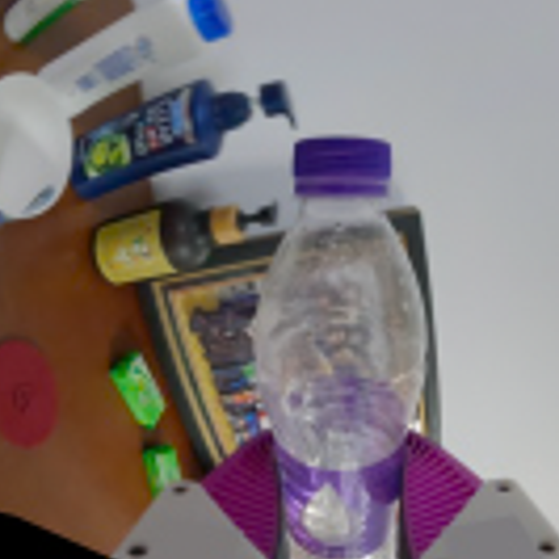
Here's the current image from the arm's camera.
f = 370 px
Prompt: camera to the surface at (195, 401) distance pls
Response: Around 45.6 centimeters.

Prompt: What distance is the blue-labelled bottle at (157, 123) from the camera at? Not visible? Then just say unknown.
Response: Around 29.1 centimeters.

